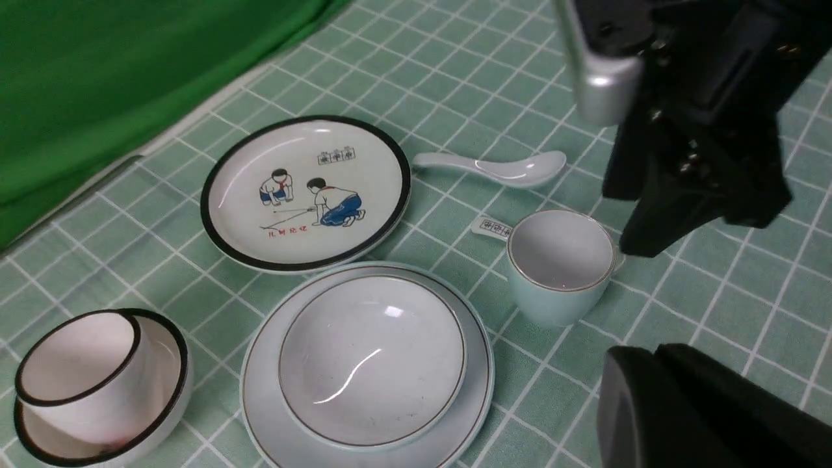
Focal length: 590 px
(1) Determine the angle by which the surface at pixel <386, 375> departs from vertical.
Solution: 78°
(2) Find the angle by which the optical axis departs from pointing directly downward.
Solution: 38°
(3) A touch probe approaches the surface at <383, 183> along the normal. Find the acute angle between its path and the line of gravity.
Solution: 22°
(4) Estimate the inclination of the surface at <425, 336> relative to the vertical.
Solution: 47°
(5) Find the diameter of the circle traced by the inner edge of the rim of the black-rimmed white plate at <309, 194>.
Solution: 176 millimetres
